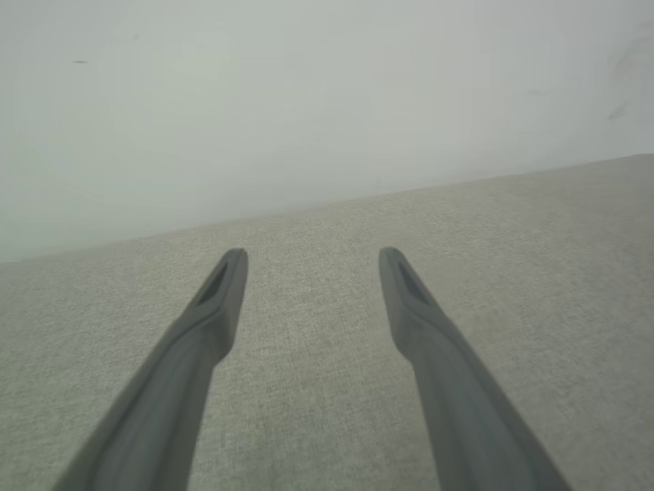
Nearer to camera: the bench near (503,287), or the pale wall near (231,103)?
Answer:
The bench, I think.
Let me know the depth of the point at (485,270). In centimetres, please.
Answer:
The depth is 23.8 centimetres.
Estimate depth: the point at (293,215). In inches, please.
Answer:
Maybe 13.7 inches.
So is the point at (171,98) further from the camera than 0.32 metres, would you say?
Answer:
Yes
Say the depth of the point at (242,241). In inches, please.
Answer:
Roughly 12.1 inches.
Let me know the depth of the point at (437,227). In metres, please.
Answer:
That's 0.296 metres.
